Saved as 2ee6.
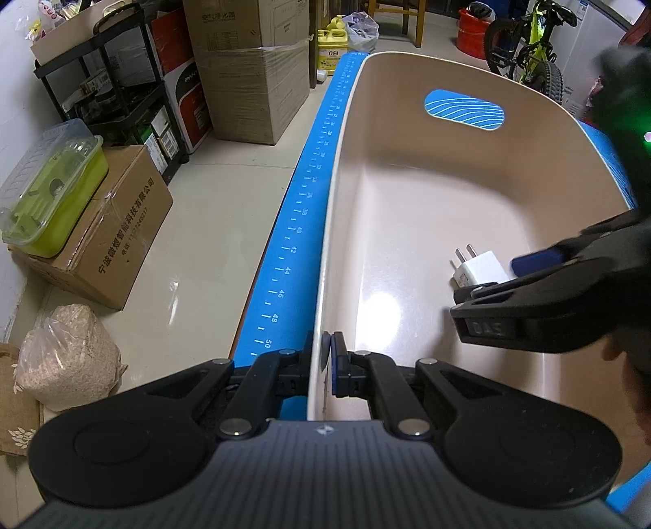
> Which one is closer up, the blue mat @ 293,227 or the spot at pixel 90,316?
the blue mat @ 293,227
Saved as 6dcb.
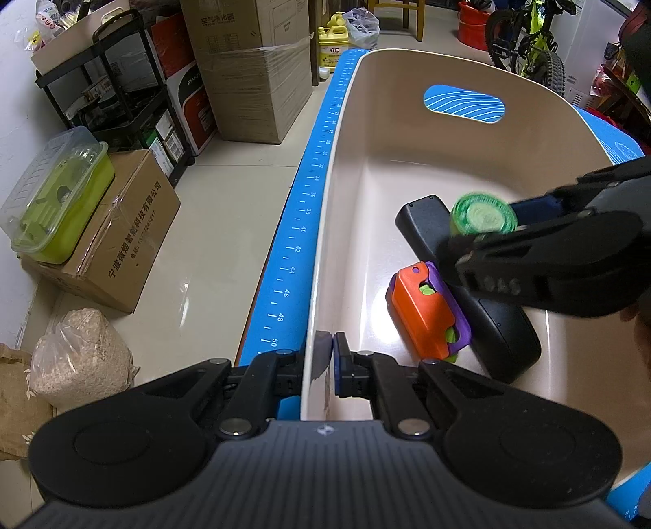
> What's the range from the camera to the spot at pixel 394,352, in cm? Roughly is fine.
20 centimeters
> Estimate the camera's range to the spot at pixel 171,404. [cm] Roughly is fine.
6 centimeters
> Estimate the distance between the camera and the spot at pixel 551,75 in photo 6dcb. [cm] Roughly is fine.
45 centimeters
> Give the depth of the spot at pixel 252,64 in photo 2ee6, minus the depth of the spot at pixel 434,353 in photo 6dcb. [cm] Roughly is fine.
53 centimeters
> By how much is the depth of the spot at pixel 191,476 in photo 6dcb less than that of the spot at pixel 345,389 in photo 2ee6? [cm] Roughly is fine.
6 centimeters
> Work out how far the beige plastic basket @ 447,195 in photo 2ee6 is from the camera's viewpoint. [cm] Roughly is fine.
28 centimeters
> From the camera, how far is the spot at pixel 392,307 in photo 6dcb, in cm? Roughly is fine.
22 centimeters
